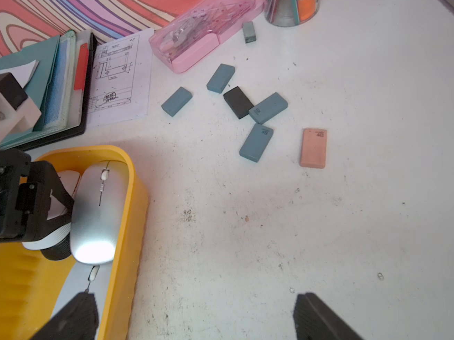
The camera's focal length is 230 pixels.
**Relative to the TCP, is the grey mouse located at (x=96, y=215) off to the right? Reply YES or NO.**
NO.

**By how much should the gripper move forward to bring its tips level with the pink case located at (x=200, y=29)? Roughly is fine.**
Looks like 16 in.

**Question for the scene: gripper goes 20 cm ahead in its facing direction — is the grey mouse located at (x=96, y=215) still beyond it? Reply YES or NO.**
NO.

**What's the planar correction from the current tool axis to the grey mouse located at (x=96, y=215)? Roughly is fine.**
You'd move 4 in to the left and 2 in down.

